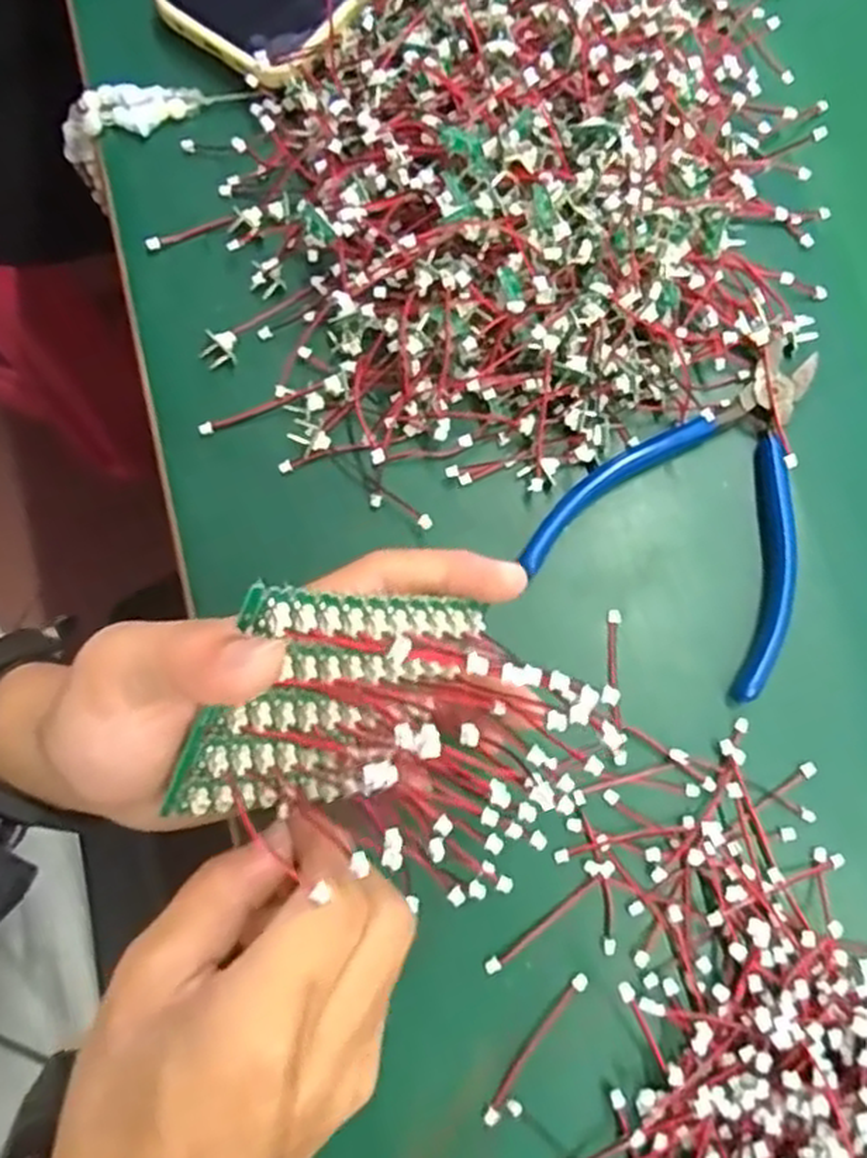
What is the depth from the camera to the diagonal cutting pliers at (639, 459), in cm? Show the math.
Edge pixels: (530, 577), (817, 354)
True span across the view ≈ 14.5 cm
Span in the image = √((817 - 530)² + (577 - 354)²) = 363 px
Focal length ≈ 840 px
Distance from the camera = focal length · true span / span in the image = 840 · 14.5 / 363 = 33.6 cm
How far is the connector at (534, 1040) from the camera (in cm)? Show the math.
Edge pixels: (577, 973), (493, 1126)
True span across the view ≈ 6.1 cm
Span in the image = √((577 - 493)² + (1126 - 973)²) = 175 px
Distance from the camera = focal length · true span / span in the image = 840 · 6.1 / 175 = 29.3 cm
